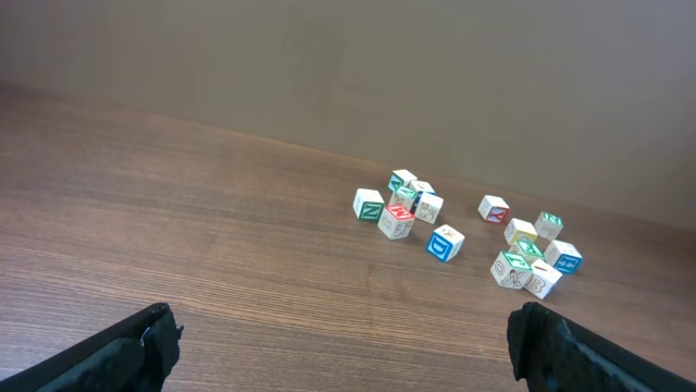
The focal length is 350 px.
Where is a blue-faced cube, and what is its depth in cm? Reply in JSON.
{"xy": [446, 241], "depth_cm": 41.6}
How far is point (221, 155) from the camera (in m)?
0.512
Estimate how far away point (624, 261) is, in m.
0.534
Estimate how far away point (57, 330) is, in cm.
24.4
